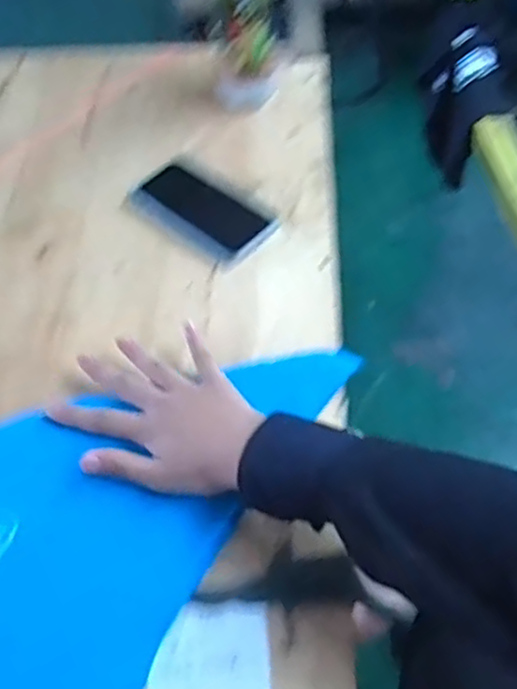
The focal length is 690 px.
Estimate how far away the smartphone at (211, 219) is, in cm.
66.0
